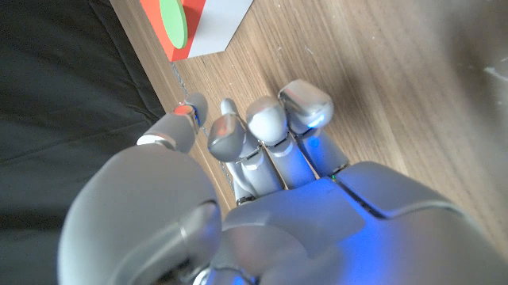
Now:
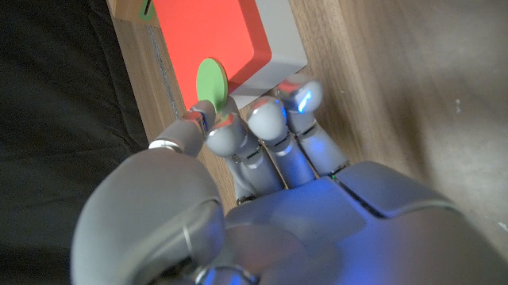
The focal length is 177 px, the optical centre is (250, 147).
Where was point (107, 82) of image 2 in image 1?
[119, 64]
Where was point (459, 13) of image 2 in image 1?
out of view
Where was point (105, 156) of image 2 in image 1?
[132, 131]
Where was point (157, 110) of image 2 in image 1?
[164, 79]
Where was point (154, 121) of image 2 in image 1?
[166, 92]
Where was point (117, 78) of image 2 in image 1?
[127, 58]
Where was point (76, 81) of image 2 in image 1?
[94, 67]
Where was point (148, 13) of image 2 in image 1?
out of view
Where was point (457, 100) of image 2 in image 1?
out of view
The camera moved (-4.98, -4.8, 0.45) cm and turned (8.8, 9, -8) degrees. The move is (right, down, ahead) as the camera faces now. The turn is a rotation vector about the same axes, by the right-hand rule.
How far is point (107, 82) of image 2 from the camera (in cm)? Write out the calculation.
Match in image 1: (119, 64)
Lens distortion: small, but non-square pixels can throw off triangulation
Depth by eye ~ 56.9 cm
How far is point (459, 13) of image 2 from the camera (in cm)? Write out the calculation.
Match in image 1: out of view, so can't triangulate
Depth by eye ~ 11.6 cm
